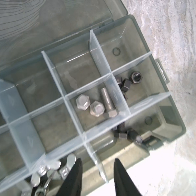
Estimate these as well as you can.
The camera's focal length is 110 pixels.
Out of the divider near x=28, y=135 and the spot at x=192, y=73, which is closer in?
the divider near x=28, y=135
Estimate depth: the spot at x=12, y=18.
roughly 0.200 meters
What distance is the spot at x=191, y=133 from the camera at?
roughly 0.226 meters
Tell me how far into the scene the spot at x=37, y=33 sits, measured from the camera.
roughly 0.203 meters
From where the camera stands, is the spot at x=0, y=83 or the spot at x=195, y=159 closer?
the spot at x=0, y=83
